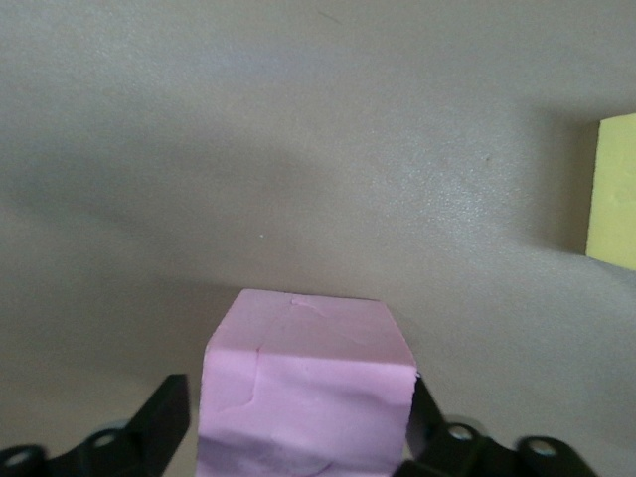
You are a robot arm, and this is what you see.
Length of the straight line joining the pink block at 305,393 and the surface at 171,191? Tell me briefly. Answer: About 10.2 cm apart.
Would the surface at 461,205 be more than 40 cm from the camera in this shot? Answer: No
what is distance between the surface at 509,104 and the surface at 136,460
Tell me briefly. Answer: Just about 17.8 cm.
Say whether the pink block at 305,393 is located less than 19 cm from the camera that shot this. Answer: Yes
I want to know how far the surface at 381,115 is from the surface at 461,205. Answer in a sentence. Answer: That's roughly 5.1 cm.
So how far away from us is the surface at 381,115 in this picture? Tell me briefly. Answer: 15.9 cm from the camera.
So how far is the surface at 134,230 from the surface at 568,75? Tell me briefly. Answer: ~19.4 cm
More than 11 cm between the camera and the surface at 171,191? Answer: Yes
